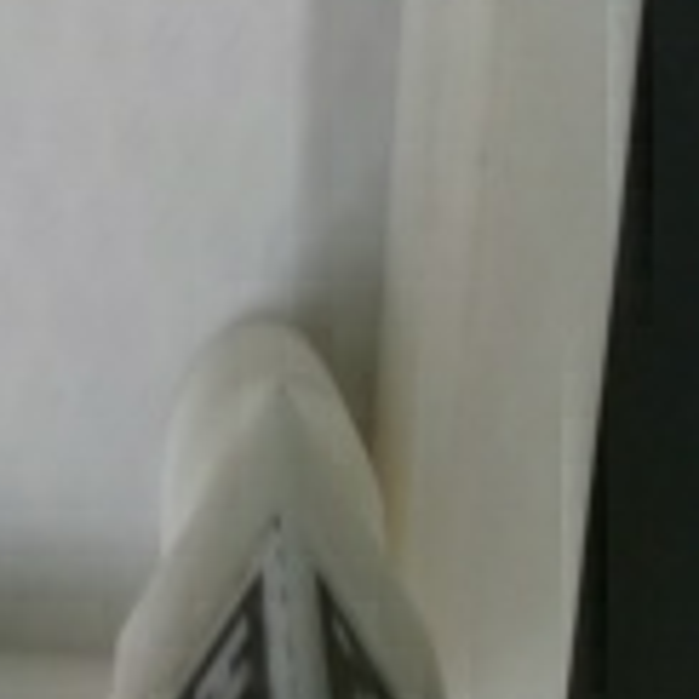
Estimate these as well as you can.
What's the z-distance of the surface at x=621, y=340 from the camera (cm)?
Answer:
16.7 cm
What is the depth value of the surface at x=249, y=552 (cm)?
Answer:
9.5 cm
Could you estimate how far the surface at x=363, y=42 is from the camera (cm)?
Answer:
15.1 cm
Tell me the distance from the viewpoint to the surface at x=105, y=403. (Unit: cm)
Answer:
14.9 cm
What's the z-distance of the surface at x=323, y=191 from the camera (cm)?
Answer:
15.2 cm
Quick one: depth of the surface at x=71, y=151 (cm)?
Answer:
14.3 cm
